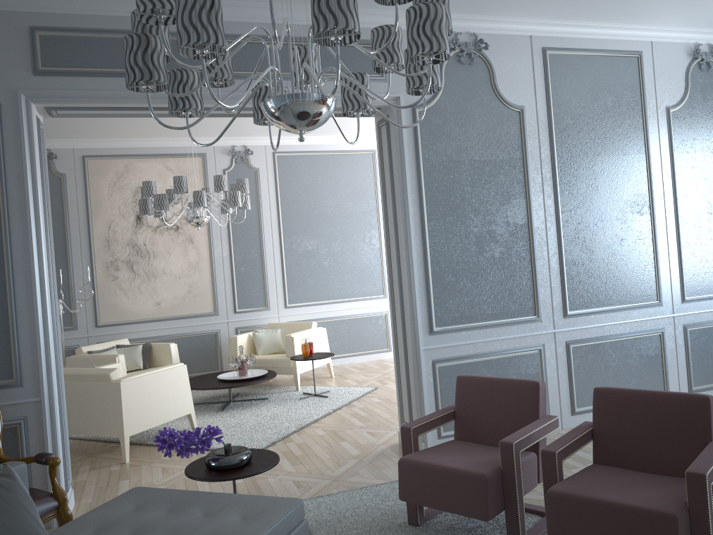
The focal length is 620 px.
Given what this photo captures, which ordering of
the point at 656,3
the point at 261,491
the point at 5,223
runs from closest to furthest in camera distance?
the point at 5,223, the point at 261,491, the point at 656,3

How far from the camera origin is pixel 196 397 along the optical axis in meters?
6.20

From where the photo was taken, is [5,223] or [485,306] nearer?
[5,223]

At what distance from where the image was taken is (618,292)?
4.39 m

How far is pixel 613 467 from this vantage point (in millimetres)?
2527

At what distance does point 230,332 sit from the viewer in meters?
7.12

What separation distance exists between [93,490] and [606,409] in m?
2.94

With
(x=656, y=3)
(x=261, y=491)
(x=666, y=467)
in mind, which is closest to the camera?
(x=666, y=467)

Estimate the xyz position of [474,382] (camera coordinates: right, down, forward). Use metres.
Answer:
(0.58, 0.56, 3.07)

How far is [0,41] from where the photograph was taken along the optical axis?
3.17 meters

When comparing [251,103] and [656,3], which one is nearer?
[251,103]

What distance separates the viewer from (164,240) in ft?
22.6

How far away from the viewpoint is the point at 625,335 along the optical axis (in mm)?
4388

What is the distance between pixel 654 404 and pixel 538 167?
6.86 ft

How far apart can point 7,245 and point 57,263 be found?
3666 mm

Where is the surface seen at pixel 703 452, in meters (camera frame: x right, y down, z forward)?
(1.24, 0.66, 2.24)

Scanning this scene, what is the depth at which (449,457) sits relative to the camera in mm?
2737

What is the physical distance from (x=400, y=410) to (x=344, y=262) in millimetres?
3623

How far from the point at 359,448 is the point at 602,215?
7.58 ft

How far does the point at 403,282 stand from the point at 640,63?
241cm

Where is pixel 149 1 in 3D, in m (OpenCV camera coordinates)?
(-0.52, -0.67, 1.57)

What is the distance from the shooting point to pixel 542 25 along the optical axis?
419cm
